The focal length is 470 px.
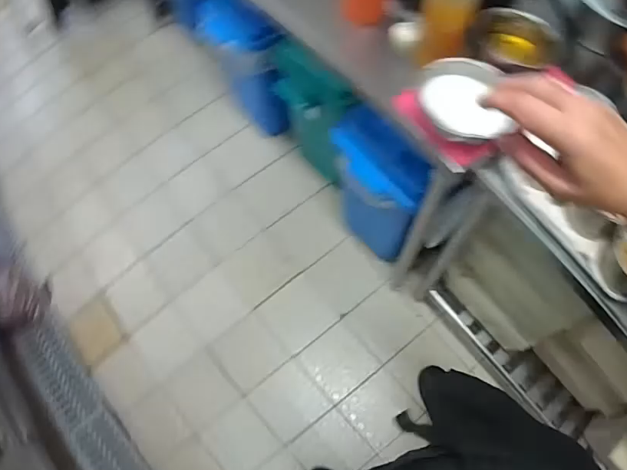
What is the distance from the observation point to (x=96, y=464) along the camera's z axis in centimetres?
151.0

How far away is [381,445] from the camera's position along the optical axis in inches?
59.17

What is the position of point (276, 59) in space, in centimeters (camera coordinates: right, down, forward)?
(-12.1, -53.8, 137.9)

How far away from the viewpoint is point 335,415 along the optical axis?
1559mm

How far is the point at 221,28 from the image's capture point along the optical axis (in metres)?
1.46

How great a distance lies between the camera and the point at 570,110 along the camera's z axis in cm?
30.1

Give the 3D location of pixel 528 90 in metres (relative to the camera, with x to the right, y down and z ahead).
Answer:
(0.162, -0.115, 0.324)

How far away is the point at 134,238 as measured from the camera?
1922 mm

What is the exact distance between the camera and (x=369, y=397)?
5.174 feet

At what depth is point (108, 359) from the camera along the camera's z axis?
171.3cm

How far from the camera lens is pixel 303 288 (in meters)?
1.70

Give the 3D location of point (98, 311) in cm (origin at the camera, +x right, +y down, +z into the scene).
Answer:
(-88.6, 29.6, 177.1)
